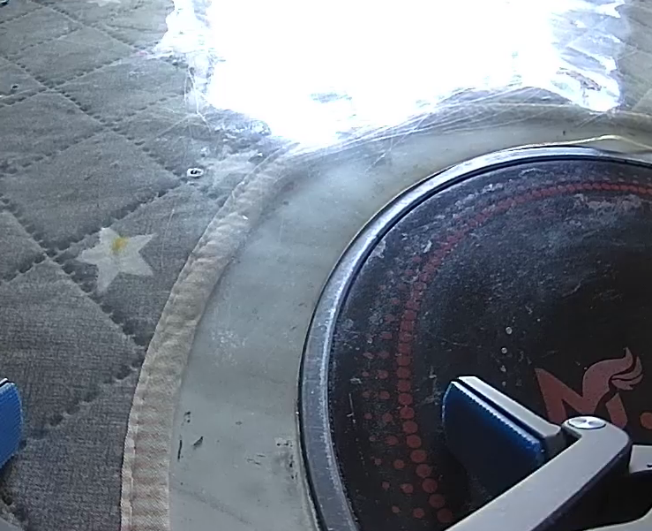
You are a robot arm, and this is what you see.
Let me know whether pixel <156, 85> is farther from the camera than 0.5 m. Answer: no
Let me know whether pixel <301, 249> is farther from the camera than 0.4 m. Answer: no
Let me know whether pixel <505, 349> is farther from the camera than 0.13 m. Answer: yes
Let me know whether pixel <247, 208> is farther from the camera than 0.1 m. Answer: yes
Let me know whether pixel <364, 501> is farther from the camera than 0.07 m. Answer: yes
